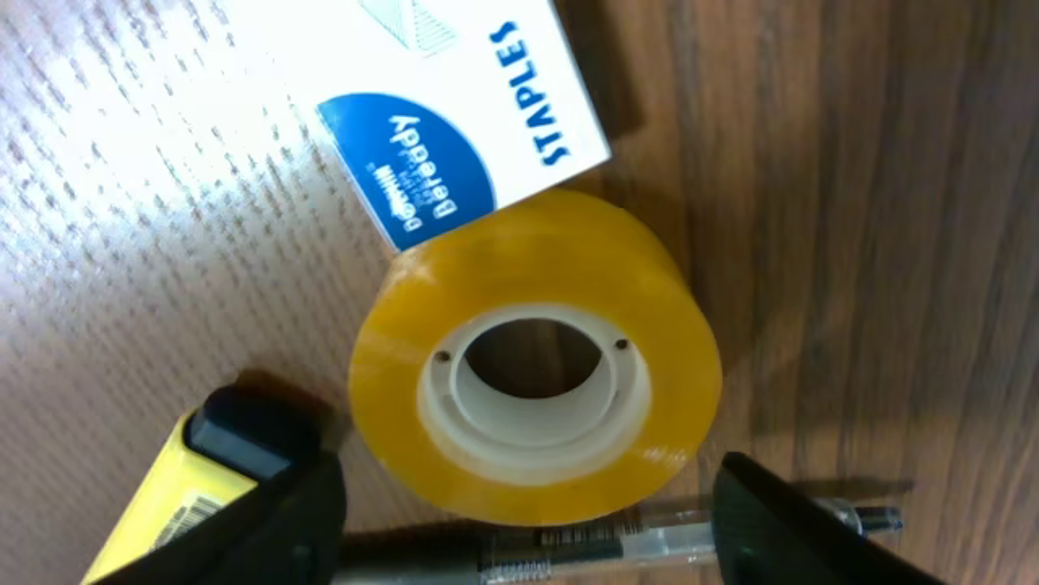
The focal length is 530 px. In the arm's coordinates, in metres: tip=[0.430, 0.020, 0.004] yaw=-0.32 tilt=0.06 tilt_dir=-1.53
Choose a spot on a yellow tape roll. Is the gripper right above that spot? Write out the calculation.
Yellow tape roll: pixel (543, 462)
Going straight down, the gripper lands at: (517, 479)
Offset right in the image ≈ 0.004 m
Offset up in the image ≈ 0.006 m
Image right, in the arm's axes = (cos(yaw), sin(yaw)) = (cos(-0.32), sin(-0.32)) = (0.949, -0.315)
Image up, in the arm's axes = (-sin(yaw), cos(yaw)) = (0.315, 0.949)
Move = offset right · image right + offset up · image up = 0.004 · (0.949, -0.315) + 0.006 · (0.315, 0.949) = (0.006, 0.004) m
Target = tip + move = (0.430, 0.020) + (0.006, 0.004) = (0.436, 0.024) m
Distance to move = √(0.006² + 0.004²) = 0.007 m
Lined up (within 0.02 m)? 0.007 < 0.02, so yes
